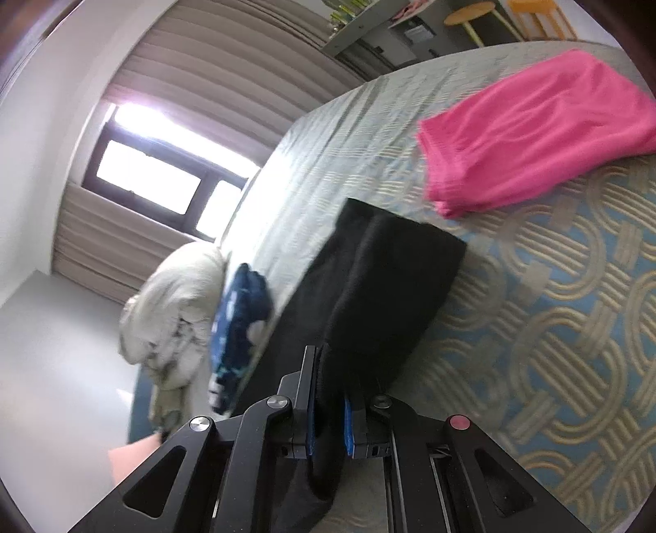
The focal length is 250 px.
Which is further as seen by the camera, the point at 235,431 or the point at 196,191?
the point at 196,191

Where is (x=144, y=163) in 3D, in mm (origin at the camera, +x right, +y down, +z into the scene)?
(-1767, -1189, 1734)

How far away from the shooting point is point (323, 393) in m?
0.092

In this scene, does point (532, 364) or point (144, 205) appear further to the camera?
point (144, 205)

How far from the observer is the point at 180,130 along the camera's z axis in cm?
167.1

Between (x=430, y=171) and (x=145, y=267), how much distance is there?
260.2cm

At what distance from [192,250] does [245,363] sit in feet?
2.849

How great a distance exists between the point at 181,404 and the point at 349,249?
4.055 feet

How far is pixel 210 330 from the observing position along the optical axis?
0.876 m

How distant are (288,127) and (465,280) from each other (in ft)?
7.140

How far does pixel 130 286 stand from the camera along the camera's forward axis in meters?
2.015

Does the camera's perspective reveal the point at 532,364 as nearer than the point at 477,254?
Yes

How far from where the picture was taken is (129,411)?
4.087 ft

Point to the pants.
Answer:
(381, 279)

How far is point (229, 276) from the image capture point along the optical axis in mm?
1008

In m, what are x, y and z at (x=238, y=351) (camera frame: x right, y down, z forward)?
(-0.177, 0.130, 0.468)

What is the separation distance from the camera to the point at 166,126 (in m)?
1.564

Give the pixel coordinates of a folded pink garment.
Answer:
(537,135)

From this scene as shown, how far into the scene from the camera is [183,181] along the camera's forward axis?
2001mm
